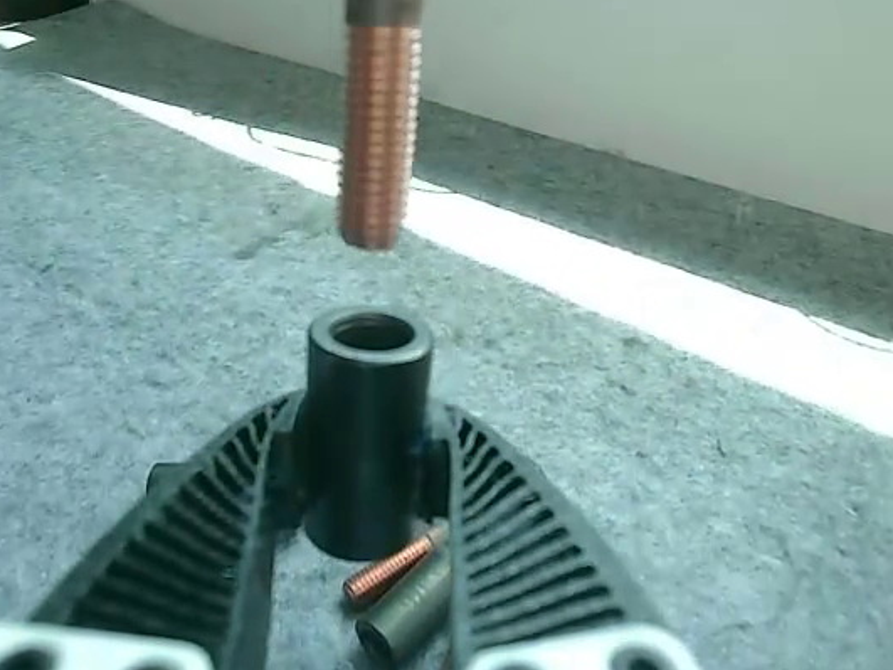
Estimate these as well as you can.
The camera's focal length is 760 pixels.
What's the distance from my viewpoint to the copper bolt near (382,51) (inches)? Depth: 3.6 inches.
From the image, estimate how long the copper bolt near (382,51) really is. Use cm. 2.9 centimetres or so.
